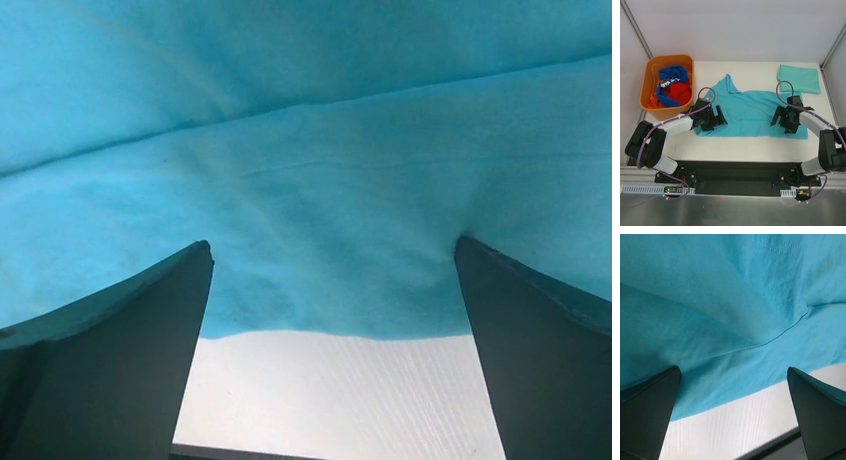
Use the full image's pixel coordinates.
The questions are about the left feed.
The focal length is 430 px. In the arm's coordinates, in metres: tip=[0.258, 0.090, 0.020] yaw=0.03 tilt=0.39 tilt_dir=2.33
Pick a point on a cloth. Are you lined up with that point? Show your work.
Cloth: pixel (338, 150)
Spot straight below the gripper: (347, 218)
Offset right in the image ≈ -0.003 m
Offset up in the image ≈ 0.027 m
Image right, in the arm's axes = (cos(yaw), sin(yaw)) = (cos(0.03), sin(0.03)) = (1.000, 0.030)
Image up, in the arm's axes = (-sin(yaw), cos(yaw)) = (-0.030, 1.000)
Move = offset right × image right + offset up × image up = -0.003 × (1.000, 0.030) + 0.027 × (-0.030, 1.000) = (-0.004, 0.027) m
New position = tip + move = (0.258, 0.090) + (-0.004, 0.027) = (0.254, 0.117) m
Length of the move = √((-0.004)² + 0.027²) = 0.027 m
Lined up (within 0.02 m)? 0.027 ≥ 0.02, so no
